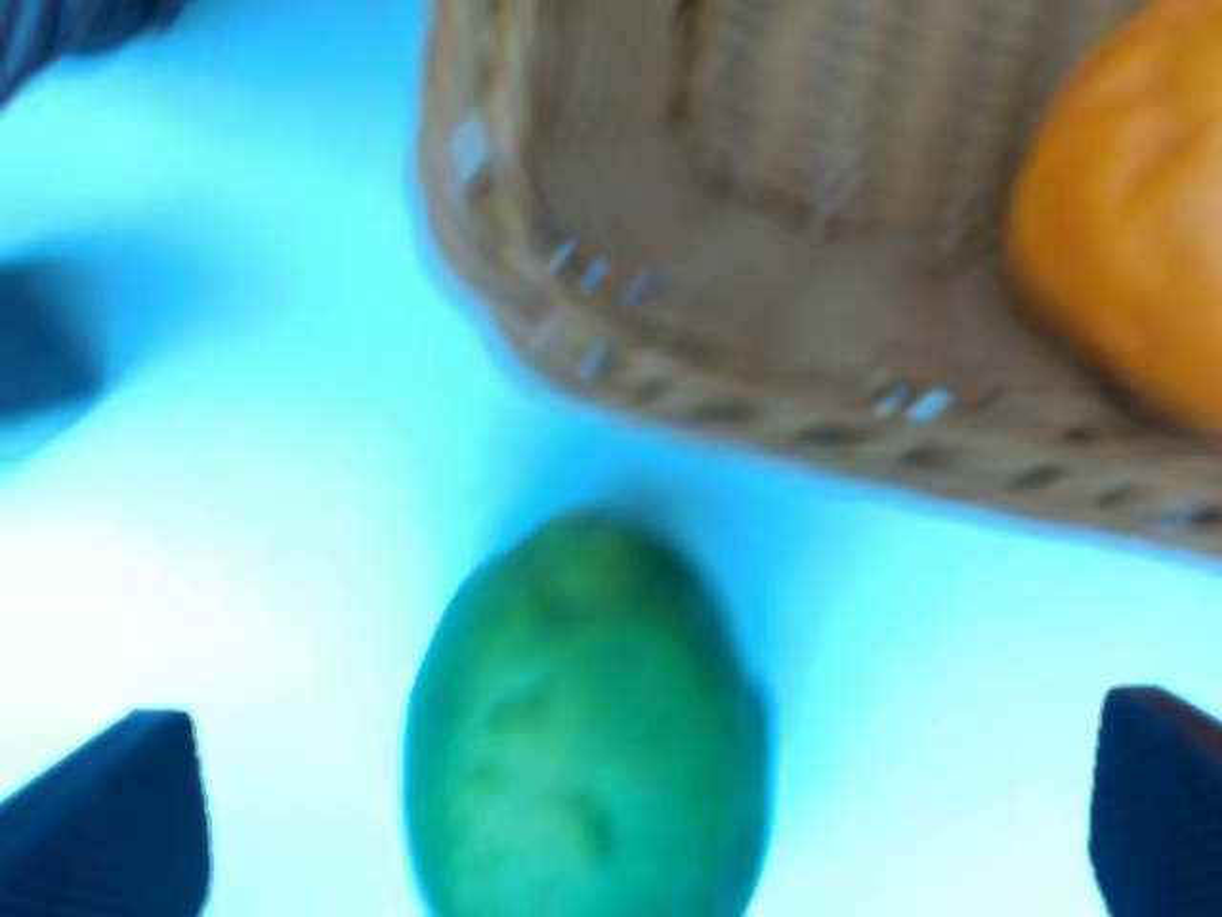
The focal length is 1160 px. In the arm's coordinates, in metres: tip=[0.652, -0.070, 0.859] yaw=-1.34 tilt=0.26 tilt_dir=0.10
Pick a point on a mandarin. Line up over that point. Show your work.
Mandarin: at (1127, 230)
Spot straight below the gripper: (599, 575)
Gap right in the image ~ 0.076 m
Gap up in the image ~ 0.056 m
Image right, in the arm's axes = (cos(yaw), sin(yaw)) = (cos(-1.34), sin(-1.34)) = (0.229, -0.973)
Image up, in the arm's axes = (-sin(yaw), cos(yaw)) = (0.973, 0.229)
Move = gap right * image right + gap up * image up = 0.076 * (0.229, -0.973) + 0.056 * (0.973, 0.229) = (0.072, -0.061) m
Target = tip + move = (0.652, -0.070) + (0.072, -0.061) = (0.724, -0.131) m
Distance to move = sqrt(0.072**2 + (-0.061)**2) = 0.094 m
Lined up already (within 0.02 m)? 0.094 >= 0.02, so no
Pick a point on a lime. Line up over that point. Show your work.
Lime: at (581, 736)
Spot straight below the gripper: (599, 575)
Gap right in the image ~ -0.004 m
Gap up in the image ~ -0.022 m
Image right, in the arm's axes = (cos(yaw), sin(yaw)) = (cos(-1.34), sin(-1.34)) = (0.229, -0.973)
Image up, in the arm's axes = (-sin(yaw), cos(yaw)) = (0.973, 0.229)
Move = gap right * image right + gap up * image up = -0.004 * (0.229, -0.973) + (-0.022) * (0.973, 0.229) = (-0.022, -0.001) m
Target = tip + move = (0.652, -0.070) + (-0.022, -0.001) = (0.630, -0.071) m
Distance to move = sqrt((-0.022)**2 + (-0.001)**2) = 0.022 m
Lined up already (within 0.02 m)? 0.022 >= 0.02, so no
